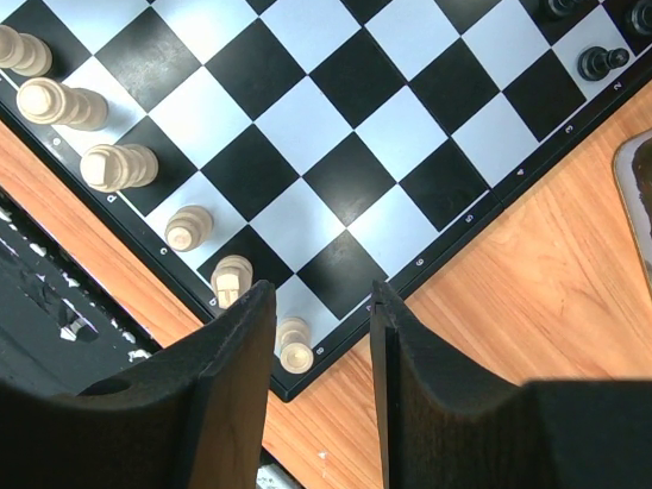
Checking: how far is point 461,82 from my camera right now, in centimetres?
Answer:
22.9cm
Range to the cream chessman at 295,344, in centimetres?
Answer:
21.1cm
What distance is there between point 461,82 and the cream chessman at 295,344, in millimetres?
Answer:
138mm
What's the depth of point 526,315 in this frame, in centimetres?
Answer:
27.2cm
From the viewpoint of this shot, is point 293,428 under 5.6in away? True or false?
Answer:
False
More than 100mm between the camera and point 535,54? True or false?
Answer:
True
